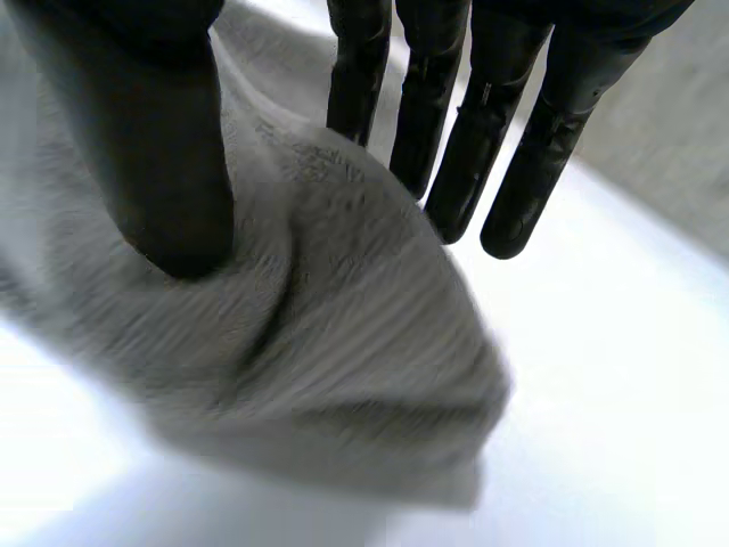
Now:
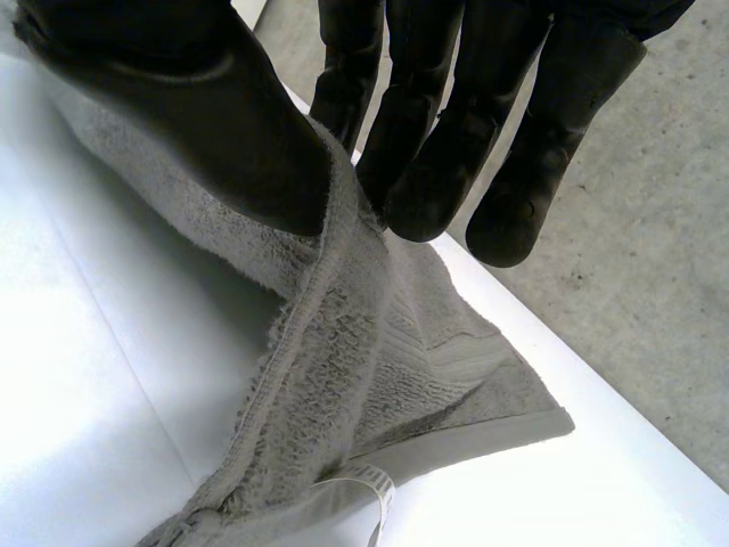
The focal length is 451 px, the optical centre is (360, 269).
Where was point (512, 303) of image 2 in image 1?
[643, 221]
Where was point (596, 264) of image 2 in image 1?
out of view
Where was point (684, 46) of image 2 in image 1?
out of view
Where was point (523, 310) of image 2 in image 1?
[657, 228]
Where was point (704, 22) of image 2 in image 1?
out of view
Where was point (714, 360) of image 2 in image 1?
out of view
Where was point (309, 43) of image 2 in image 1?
out of view
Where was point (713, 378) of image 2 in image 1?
out of view
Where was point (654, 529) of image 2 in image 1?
out of view
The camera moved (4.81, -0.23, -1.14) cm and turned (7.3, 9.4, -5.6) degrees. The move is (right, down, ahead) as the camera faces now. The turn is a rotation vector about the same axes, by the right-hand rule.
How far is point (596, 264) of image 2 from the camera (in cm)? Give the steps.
In image 1: out of view, so can't triangulate
Depth by eye ≈ 57.8 cm
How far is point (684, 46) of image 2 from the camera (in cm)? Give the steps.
In image 1: out of view, so can't triangulate
Depth by eye ≈ 51.7 cm
